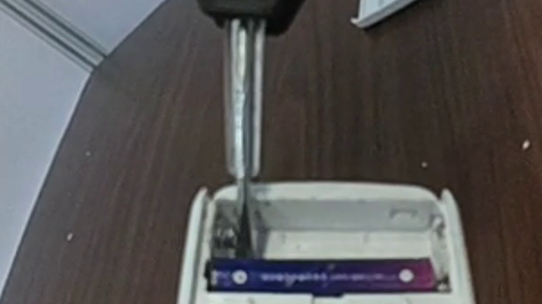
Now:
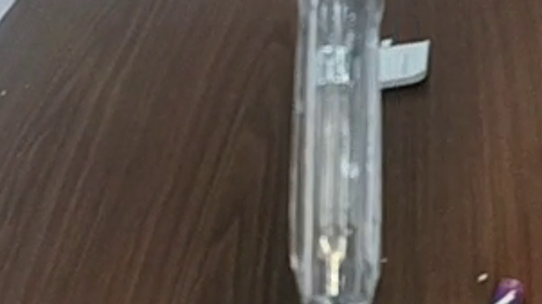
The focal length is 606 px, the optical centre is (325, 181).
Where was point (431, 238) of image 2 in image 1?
[467, 125]
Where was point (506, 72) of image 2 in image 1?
out of view
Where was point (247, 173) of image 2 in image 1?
[292, 134]
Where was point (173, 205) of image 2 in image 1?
hidden
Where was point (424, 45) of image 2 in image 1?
out of view
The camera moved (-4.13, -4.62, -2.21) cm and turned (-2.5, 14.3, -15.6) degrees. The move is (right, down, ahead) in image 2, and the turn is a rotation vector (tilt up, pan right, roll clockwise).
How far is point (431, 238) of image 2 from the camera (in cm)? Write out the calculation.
Match in image 1: (467, 125)
Lens distortion: small
With the camera's turn undone = (467, 125) rotated by (2.5, -14.3, 15.6) degrees = (328, 120)
Shift in y = 120 - 238 = -118 px
Pixels from centre = 120 - 181 = -61 px
Depth = (focal length · move down - pixels from centre · move ahead) / shift = (606 · (-4.62) - (-61) · (-2.21)) / (-118) = (-2799.72 - 134.81) / (-118) = -2934.53 / (-118) = 24.9 cm
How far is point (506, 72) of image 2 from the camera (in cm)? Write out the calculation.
Match in image 1: out of view, so can't triangulate
Estimated depth ≈ 28.9 cm
